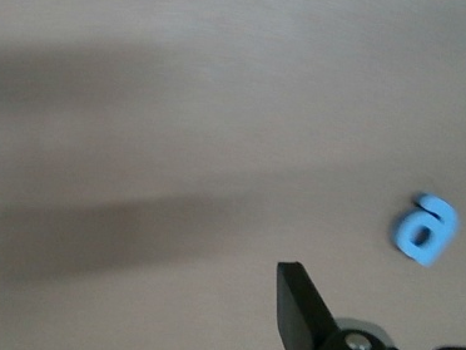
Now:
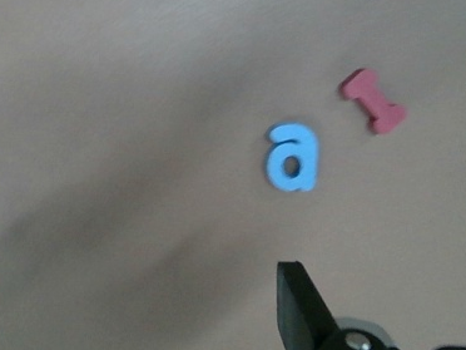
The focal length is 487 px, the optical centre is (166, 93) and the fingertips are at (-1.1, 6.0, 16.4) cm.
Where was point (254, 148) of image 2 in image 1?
[399, 202]
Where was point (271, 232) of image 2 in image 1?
[365, 279]
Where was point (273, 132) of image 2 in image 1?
[425, 199]
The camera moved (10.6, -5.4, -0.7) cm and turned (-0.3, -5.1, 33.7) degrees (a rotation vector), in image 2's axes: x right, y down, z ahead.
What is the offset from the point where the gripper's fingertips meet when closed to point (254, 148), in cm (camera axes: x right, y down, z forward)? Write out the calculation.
In image 1: (399, 202)
Lens distortion: small
With the camera's turn undone = (399, 202) rotated by (0.3, 5.1, -33.7) degrees = (475, 37)
Shift in x = 475 - 254 = 221 px
Pixels from centre = 475 - 166 = 309 px
Depth = (focal length * move right - pixels from centre * move ahead) / shift = (487 * 10.6 - 309 * (-0.7)) / 221 = (5162.2 - (-216.3)) / 221 = 5378.5 / 221 = 24.3 cm
Right of the camera = (x - centre x) * depth / focal length = (254 - 166) * 24.3 / 487 = 4.4 cm
Down from the camera = (y - centre y) * depth / focal length = (148 - 93) * 24.3 / 487 = 2.7 cm
Offset = (right, down, depth) - fingertips = (4.4, 2.7, 24.3) - (-1.1, 6.0, 16.4) = (5.5, -3.3, 7.9) cm
Would closing now pinch that exact spot? no
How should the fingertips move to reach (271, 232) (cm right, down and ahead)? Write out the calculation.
In image 1: (365, 279)
Lens distortion: small
With the camera's turn undone = (365, 279) rotated by (0.3, 5.1, -33.7) degrees = (489, 124)
Shift in x = 489 - 271 = 218 px
Pixels from centre = 489 - 166 = 323 px
Depth = (focal length * move right - pixels from centre * move ahead) / shift = (487 * 10.6 - 323 * (-0.7)) / 218 = (5162.2 - (-226.1)) / 218 = 5388.3 / 218 = 24.7 cm
Right of the camera = (x - centre x) * depth / focal length = (271 - 166) * 24.7 / 487 = 5.3 cm
Down from the camera = (y - centre y) * depth / focal length = (232 - 93) * 24.7 / 487 = 7.0 cm
Offset = (right, down, depth) - fingertips = (5.3, 7.0, 24.7) - (-1.1, 6.0, 16.4) = (6.4, 1.0, 8.3) cm
Would closing now pinch that exact spot? no
